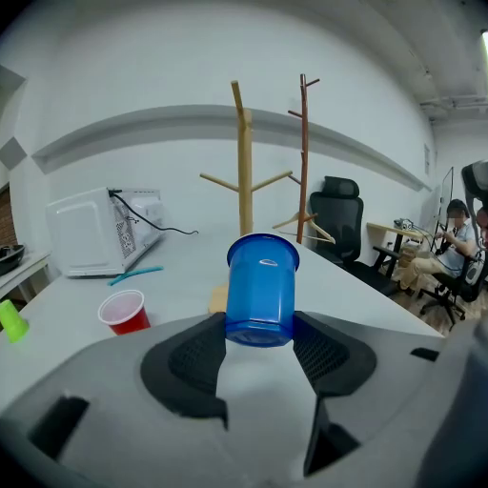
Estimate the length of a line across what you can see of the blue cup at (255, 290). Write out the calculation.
Actual size ~ 4.6 cm
Edge pixels: (229, 290), (294, 291)
Apparent size = sqrt((294 - 229)**2 + (291 - 290)**2) = 65 px
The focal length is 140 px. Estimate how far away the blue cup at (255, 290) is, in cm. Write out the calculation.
Depth = focal length * actual size / apparent size = 140 * 4.6 / 65 = 9.9 cm
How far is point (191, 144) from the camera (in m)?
0.749
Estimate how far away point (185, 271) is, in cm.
39.5
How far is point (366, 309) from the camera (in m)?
0.239
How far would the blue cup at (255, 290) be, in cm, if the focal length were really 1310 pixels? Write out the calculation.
Depth = focal length * actual size / apparent size = 1310 * 4.6 / 65 = 92.7 cm
